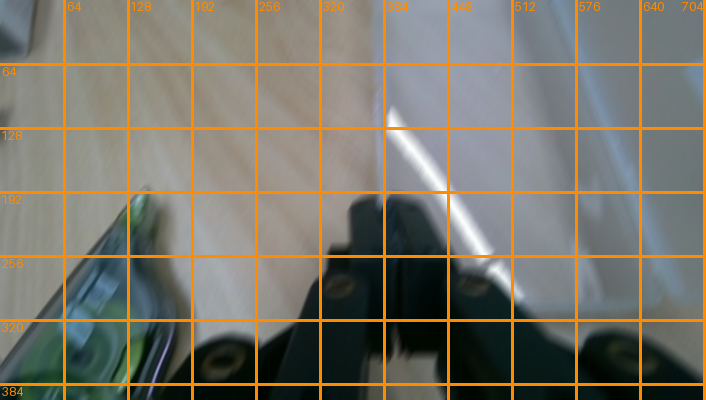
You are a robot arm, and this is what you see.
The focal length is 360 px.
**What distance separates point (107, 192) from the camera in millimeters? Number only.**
135

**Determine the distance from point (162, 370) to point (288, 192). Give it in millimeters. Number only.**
66

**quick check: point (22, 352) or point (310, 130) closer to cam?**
point (22, 352)

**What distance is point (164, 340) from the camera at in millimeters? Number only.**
102

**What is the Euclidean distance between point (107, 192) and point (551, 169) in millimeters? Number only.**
159

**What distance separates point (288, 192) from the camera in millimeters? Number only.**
131

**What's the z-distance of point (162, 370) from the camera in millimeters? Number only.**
100

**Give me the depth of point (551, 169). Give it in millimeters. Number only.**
120

